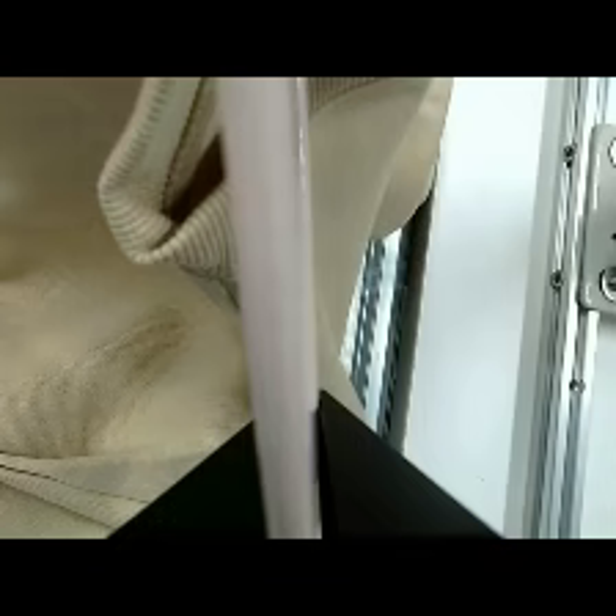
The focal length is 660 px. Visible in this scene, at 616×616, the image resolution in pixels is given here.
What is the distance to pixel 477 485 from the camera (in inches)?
12.81

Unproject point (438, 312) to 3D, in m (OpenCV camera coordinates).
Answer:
(0.075, -0.003, 0.326)

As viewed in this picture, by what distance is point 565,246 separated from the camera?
1.136ft

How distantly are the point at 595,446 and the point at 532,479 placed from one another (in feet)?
0.13

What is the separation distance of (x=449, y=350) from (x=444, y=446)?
4.7 centimetres

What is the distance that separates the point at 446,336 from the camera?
12.84 inches

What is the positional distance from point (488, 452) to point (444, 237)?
10.9 cm

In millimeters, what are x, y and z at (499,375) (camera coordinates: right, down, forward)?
(107, 29, 333)

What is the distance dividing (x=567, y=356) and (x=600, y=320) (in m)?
0.03

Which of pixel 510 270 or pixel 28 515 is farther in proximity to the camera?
pixel 510 270

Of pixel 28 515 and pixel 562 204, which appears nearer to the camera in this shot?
pixel 28 515

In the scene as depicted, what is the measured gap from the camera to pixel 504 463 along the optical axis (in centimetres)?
33.0

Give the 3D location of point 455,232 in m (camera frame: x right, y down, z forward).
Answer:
(0.084, -0.043, 0.331)

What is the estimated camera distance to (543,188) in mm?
347

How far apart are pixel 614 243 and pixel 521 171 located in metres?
0.06

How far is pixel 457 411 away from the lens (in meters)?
0.33

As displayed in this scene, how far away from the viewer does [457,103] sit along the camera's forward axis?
0.34 metres

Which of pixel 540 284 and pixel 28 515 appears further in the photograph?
pixel 540 284

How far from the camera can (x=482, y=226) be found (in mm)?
335

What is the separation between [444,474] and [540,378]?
0.07m

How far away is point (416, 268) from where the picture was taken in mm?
324
